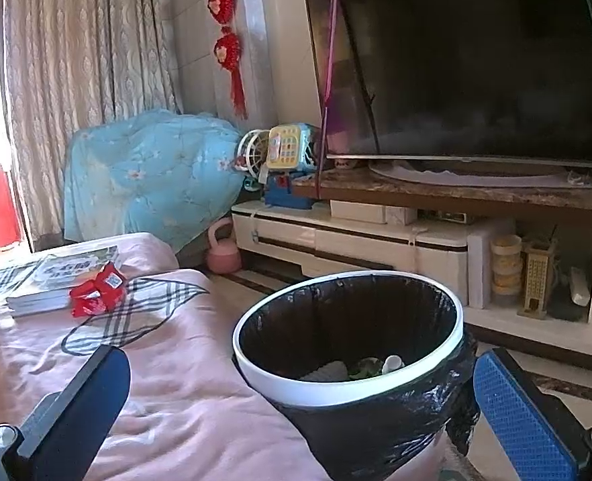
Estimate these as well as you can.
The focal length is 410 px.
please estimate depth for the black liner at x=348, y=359 452 millimetres
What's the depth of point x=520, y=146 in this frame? 1058 millimetres
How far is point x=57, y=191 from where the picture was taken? 2269 millimetres
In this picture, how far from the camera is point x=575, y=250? 1013 millimetres
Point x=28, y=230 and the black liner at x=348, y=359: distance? 2424 millimetres
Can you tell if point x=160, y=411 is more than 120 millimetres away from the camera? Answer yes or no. Yes
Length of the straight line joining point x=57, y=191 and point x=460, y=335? 2576 millimetres
